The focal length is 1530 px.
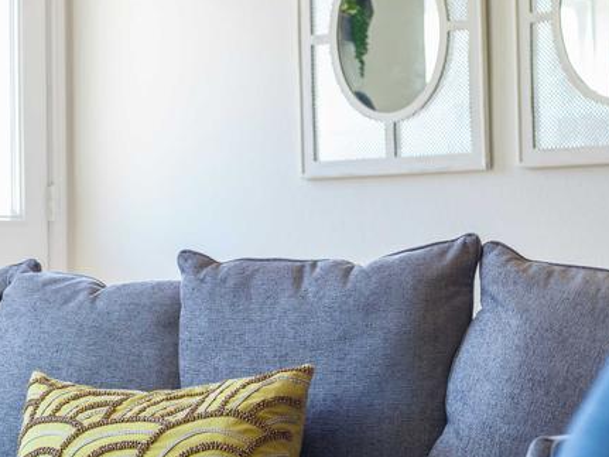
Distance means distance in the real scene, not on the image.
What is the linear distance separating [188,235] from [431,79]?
3.09 feet

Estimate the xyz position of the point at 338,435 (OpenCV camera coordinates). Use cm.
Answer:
(5, 32, 236)

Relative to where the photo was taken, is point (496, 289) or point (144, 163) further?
point (144, 163)

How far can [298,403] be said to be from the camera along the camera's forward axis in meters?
2.30

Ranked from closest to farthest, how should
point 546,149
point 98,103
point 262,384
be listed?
point 262,384
point 546,149
point 98,103

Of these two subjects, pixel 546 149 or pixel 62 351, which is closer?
pixel 62 351

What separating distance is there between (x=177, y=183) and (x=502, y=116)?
1086 millimetres

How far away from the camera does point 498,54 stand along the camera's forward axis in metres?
4.18

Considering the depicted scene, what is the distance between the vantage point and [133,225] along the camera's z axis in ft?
15.8

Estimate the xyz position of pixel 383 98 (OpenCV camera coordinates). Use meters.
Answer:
(0.22, -0.37, 4.36)

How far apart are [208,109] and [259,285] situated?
87.3 inches

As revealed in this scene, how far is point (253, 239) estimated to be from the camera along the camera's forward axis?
458cm

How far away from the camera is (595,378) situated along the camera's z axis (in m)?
2.17

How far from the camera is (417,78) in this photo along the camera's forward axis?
14.1 feet

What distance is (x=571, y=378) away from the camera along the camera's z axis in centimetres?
218

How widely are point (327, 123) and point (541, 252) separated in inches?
30.1

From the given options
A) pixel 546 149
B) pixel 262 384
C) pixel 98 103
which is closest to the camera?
pixel 262 384

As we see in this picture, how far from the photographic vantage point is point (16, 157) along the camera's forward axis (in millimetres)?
4762

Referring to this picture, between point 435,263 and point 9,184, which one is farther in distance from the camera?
point 9,184

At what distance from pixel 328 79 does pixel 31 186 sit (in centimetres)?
104

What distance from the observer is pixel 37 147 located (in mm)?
4834

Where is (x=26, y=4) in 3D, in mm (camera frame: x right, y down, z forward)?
(-883, -709, 4810)

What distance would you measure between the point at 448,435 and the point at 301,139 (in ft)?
7.48
